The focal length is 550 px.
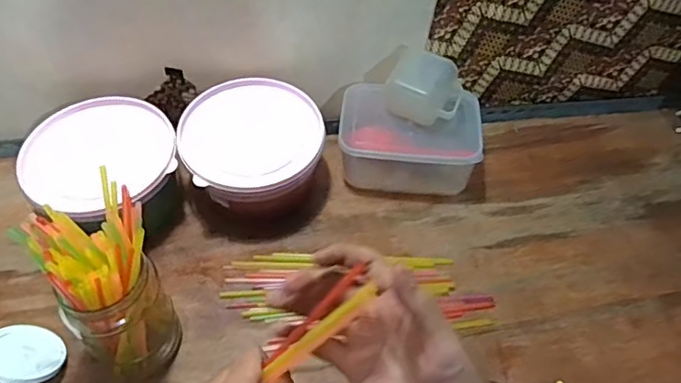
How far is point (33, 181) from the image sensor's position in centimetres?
67.2

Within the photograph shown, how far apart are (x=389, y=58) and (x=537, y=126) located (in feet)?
0.911

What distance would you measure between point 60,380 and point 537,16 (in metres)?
0.769

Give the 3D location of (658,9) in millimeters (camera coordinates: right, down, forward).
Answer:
(458, -263, 787)

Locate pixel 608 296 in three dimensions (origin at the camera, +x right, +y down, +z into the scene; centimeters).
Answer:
(34.1, 13.3, 71.7)

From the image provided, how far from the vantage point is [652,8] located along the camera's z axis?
2.571ft

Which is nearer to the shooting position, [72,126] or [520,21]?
[72,126]

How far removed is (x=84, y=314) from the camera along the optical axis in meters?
0.542

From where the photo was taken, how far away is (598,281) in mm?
726

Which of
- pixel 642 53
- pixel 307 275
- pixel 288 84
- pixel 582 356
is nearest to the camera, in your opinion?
pixel 307 275

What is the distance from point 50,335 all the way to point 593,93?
2.832 feet

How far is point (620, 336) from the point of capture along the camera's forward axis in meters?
0.688

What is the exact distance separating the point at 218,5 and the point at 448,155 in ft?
1.191

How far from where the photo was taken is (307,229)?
77.0 centimetres

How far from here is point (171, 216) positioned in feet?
2.533

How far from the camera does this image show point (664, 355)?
0.673 m

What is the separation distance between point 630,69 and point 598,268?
353 millimetres

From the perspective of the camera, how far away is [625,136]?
89.4cm

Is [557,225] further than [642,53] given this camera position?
No

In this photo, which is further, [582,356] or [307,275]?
[582,356]

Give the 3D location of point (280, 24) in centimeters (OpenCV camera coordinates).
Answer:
(-7.9, -22.1, 71.6)

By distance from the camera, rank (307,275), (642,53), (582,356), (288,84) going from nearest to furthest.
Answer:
(307,275), (582,356), (288,84), (642,53)

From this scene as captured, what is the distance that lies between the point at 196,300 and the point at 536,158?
543 millimetres
